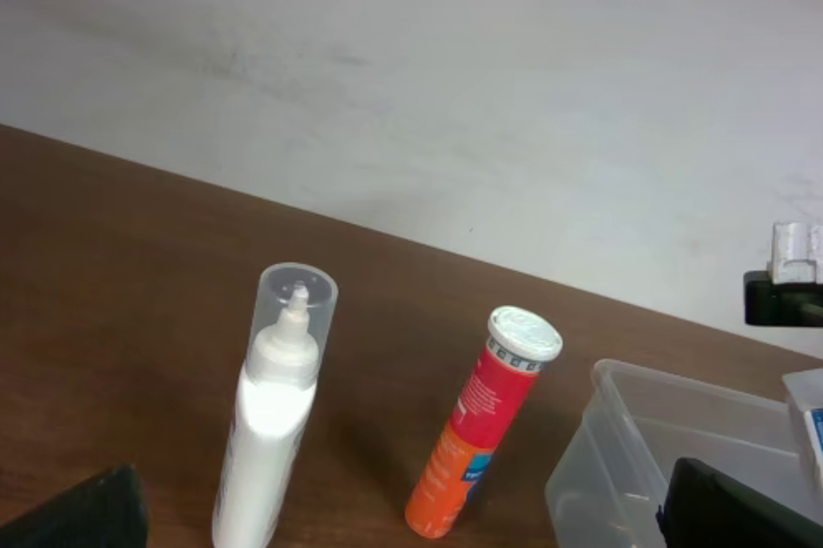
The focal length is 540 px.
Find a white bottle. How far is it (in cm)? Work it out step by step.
Pixel: (299, 289)
Opposite edges: (236, 407), (304, 422)
Size in the image = √((304 - 236)² + (422 - 407)²) = 70 px
Real size ≈ 2.6 cm
Distance from the camera = focal length · real size / size in the image = 540 · 2.6 / 70 = 20.1 cm
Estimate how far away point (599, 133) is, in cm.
58.3
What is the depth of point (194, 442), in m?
0.299
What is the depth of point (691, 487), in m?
0.087
